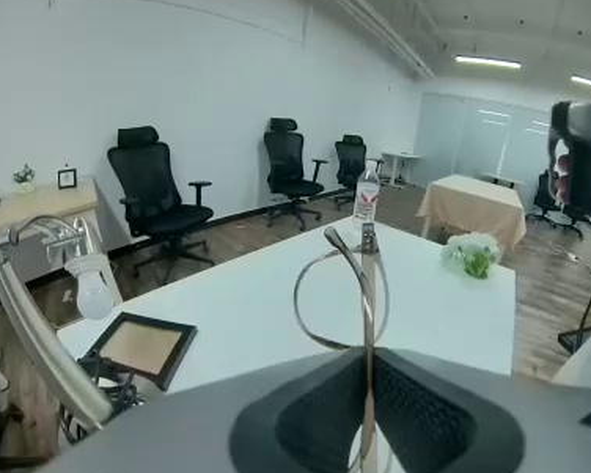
So is the spot at (345, 88) further from the camera than 6.4 ft, would you say? True or false? Answer: true
How far back from the lens is the spot at (497, 216)? Answer: 4.4 ft
Depth difference? the spot at (190, 106) vs. the spot at (220, 277). Answer: 5.0 ft
What is the distance between the camera and the spot at (385, 154)? Answer: 14.7 ft
Does the spot at (242, 84) fall at a range of less than 14 ft from the camera? True or false? Answer: true
